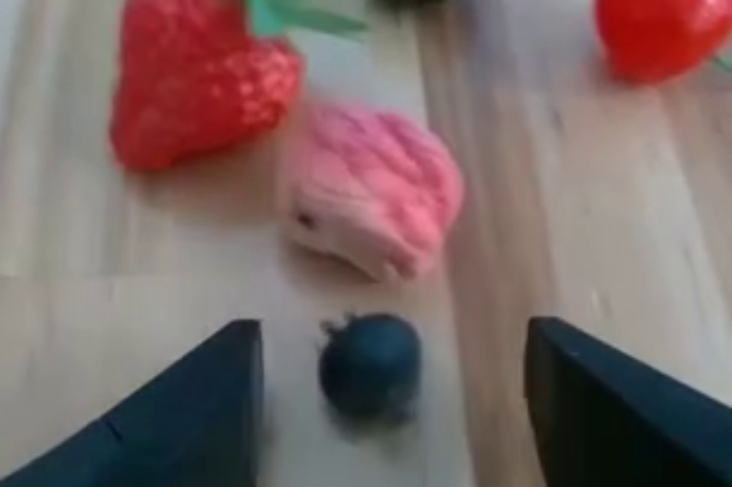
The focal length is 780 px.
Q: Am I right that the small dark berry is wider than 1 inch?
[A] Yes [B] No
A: B
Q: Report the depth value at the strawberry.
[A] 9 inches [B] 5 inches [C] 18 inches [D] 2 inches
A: B
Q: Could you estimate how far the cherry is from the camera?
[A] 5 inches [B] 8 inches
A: A
